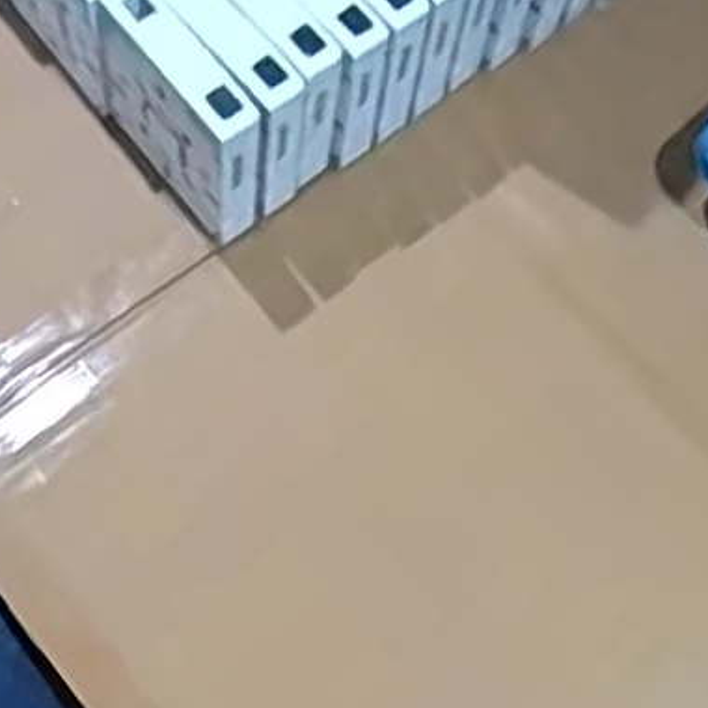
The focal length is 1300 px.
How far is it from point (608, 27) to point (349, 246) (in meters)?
0.170

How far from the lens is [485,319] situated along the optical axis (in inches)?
23.68

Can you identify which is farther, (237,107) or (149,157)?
(149,157)

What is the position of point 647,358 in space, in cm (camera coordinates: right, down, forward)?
(13.2, 0.2, 61.2)

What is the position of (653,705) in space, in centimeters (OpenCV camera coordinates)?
(13.7, 16.2, 61.9)

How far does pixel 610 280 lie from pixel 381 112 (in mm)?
128

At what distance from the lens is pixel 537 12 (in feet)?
1.979

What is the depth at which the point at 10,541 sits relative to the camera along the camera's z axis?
53.4cm

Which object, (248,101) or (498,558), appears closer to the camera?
(248,101)

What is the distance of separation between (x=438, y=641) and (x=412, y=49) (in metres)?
0.273

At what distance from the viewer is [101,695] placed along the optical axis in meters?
0.532

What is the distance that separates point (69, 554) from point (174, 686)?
0.084 m

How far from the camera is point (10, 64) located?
2.017ft

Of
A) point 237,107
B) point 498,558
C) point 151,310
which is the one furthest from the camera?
point 498,558

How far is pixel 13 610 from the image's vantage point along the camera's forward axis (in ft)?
1.726

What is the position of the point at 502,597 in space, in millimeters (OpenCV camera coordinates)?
(69, 115, 626)

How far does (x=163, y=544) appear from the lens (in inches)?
22.75

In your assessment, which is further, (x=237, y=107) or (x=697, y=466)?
(x=697, y=466)

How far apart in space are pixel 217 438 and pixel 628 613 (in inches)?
8.30

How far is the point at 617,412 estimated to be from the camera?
0.618 meters

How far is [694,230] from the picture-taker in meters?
0.599

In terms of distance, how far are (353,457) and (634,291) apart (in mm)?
147

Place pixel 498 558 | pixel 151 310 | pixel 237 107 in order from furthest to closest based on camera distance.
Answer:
pixel 498 558 > pixel 151 310 > pixel 237 107
